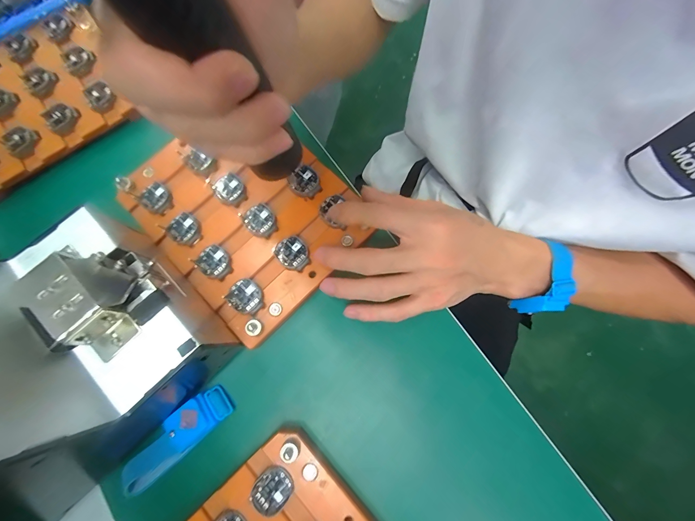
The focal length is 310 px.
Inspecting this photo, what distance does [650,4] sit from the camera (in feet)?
0.505

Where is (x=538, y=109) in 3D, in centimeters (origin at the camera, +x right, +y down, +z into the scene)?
(14.1, -11.1, 22.8)

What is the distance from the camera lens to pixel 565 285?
24.8 centimetres

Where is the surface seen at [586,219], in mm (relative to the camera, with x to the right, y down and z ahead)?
(184, -31, 239)

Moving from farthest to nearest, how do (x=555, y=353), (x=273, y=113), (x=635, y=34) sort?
1. (x=555, y=353)
2. (x=635, y=34)
3. (x=273, y=113)

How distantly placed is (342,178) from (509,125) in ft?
0.470

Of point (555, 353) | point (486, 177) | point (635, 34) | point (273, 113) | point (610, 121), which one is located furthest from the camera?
point (555, 353)

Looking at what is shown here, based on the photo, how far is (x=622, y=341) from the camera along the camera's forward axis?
3.293 ft

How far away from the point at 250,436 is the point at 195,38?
25.6 cm

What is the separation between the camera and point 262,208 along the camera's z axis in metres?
0.259

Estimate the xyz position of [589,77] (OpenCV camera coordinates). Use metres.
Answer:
(0.150, -0.113, 0.192)

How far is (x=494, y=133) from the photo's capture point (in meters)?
0.268

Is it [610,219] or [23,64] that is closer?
[610,219]

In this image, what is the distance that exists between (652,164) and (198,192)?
32.4cm

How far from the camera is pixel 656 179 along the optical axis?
0.191m

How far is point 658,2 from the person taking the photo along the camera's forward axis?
15.1 cm

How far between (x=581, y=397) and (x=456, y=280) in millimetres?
1061

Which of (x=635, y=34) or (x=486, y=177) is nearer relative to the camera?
(x=635, y=34)

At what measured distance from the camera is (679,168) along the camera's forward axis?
176 mm

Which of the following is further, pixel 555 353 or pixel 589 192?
pixel 555 353

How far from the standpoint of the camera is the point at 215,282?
0.810 feet

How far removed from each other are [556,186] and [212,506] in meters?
0.350

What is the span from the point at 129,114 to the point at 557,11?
0.349 m
